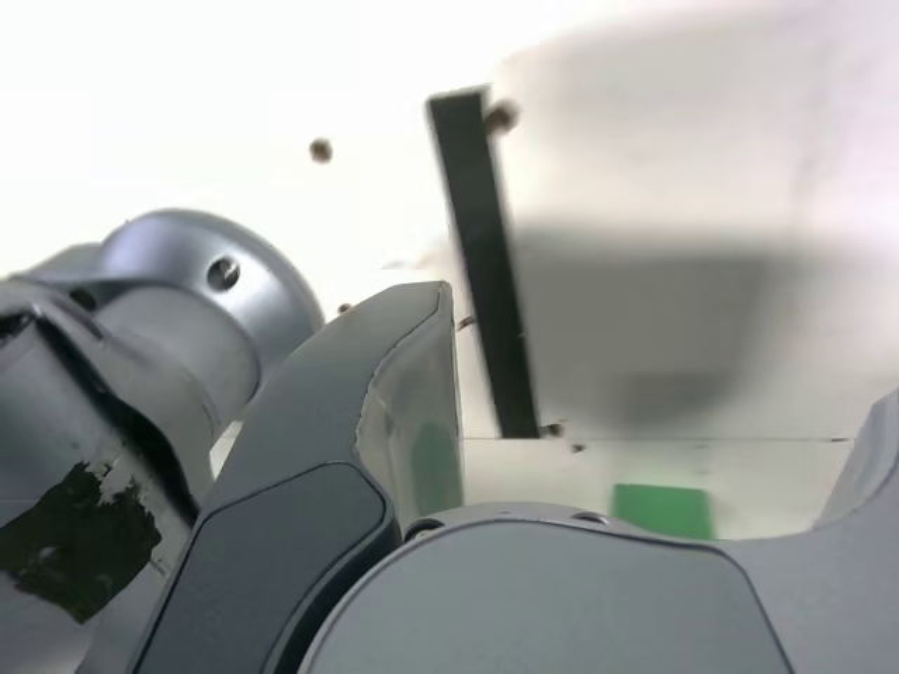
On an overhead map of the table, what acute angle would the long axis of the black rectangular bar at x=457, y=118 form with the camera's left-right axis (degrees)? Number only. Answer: 77
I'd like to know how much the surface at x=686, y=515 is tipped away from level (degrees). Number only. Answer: 88
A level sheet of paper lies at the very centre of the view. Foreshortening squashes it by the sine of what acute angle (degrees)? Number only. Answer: 53
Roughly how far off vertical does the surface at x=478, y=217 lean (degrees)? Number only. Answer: 90
